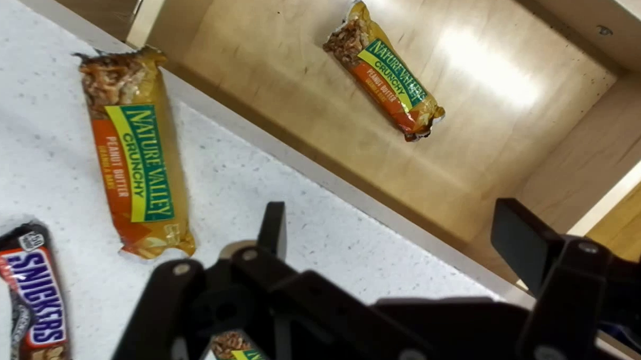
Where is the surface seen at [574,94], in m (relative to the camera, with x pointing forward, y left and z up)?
(0.352, -0.231, 0.078)

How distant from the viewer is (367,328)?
0.256 ft

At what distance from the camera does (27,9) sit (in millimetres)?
206

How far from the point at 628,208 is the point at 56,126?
503 millimetres

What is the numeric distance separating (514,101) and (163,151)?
1.013 ft

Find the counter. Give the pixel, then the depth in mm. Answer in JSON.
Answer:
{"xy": [229, 197], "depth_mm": 239}

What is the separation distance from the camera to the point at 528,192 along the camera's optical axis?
14.56 inches

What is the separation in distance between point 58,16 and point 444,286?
28.5cm

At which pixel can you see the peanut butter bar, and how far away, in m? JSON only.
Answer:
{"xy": [137, 154], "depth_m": 0.206}

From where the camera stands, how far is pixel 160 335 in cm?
8.2

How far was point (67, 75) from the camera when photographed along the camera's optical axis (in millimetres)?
218

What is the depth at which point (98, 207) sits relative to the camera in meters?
0.247

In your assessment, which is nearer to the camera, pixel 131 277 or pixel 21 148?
pixel 21 148

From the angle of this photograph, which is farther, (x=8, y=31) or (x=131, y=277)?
(x=131, y=277)

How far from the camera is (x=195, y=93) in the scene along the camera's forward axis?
24.5 centimetres

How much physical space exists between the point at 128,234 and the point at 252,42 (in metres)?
0.211

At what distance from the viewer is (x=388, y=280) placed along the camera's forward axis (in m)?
0.253

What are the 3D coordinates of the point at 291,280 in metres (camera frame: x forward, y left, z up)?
(0.096, 0.007, -0.025)

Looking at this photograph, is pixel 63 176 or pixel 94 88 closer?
pixel 94 88
